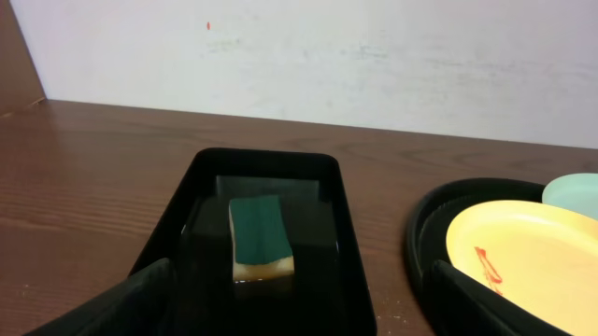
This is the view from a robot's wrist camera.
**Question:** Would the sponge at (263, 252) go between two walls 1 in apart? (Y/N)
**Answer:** N.

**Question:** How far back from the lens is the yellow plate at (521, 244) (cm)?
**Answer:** Depth: 33.3 cm.

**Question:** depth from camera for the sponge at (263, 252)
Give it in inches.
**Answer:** 10.9 in from the camera.

